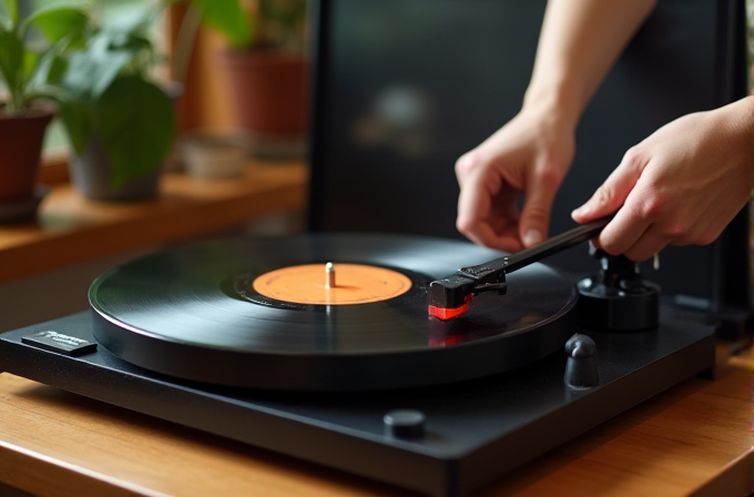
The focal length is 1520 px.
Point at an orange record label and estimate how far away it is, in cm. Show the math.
Location: (332, 284)
Opposite edges: (253, 284), (410, 284)
Apparent size = 410 - 253 = 157 px
Real size ≈ 11.1 cm
Depth = focal length * real size / apparent size = 1520 * 11.1 / 157 = 107.5 cm
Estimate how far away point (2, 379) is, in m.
1.061
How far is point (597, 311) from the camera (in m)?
1.051
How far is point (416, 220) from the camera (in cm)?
134.1
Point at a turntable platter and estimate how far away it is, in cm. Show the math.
Location: (319, 324)
Opposite edges: (93, 311), (572, 317)
Apparent size = sqrt((572 - 93)^2 + (317 - 311)^2) = 479 px
Real size ≈ 31.2 cm
Depth = focal length * real size / apparent size = 1520 * 31.2 / 479 = 99.0 cm
